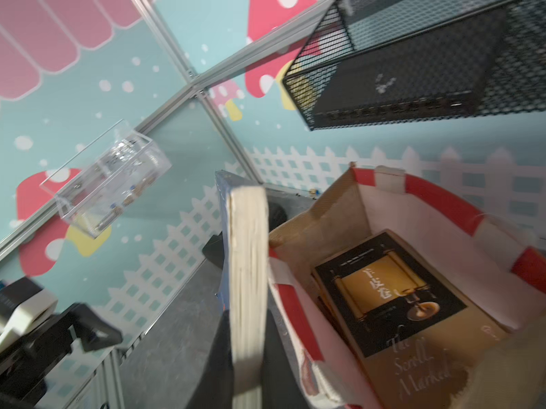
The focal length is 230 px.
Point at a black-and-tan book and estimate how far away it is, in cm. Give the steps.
Position in the image: (419, 334)
Endpoints: (360, 361), (439, 273)
Size in pixels = √((439 − 360)² + (361 − 273)²) = 118 px
Actual size ≈ 15.3 cm
Distance = focal length × actual size ÷ size in pixels = 230 × 15.3 ÷ 118 = 29.8 cm
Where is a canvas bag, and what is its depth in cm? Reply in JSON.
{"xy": [476, 247], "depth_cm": 23.2}
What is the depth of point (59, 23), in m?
0.546
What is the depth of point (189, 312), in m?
0.665
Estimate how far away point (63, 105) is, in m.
0.575
